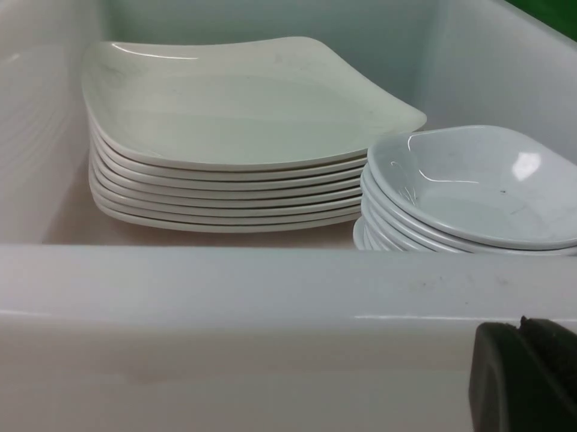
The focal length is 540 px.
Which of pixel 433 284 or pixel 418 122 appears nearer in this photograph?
pixel 433 284

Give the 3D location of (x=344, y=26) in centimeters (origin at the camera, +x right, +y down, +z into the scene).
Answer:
(6.0, -20.2, 57.9)

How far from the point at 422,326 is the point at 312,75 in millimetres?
422

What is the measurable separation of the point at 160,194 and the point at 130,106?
5.11 inches

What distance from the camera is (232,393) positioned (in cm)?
14.1

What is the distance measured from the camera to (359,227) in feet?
1.07

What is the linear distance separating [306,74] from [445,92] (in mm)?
146

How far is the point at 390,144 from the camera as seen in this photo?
1.067 ft

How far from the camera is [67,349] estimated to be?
0.13 metres

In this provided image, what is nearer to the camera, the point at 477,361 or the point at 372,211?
the point at 477,361

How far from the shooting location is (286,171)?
347mm

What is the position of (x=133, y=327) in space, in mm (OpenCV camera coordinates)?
(-37, 26, 131)

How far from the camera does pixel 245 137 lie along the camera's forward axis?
0.42 m

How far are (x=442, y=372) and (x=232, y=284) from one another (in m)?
0.06

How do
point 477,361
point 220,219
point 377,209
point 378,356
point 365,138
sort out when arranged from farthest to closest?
point 365,138 → point 220,219 → point 377,209 → point 378,356 → point 477,361

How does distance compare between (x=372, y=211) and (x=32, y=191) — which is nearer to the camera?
(x=372, y=211)

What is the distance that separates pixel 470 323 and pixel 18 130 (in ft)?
1.09

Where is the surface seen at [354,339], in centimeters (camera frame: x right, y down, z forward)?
(1.6, 3.0, 13.1)

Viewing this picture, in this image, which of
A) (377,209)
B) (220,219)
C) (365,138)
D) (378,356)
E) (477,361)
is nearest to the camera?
(477,361)

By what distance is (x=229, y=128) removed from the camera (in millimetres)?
436

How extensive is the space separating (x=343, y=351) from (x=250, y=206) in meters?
0.23

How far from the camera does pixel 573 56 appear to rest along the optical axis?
360 mm

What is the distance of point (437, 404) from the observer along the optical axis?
0.14 metres
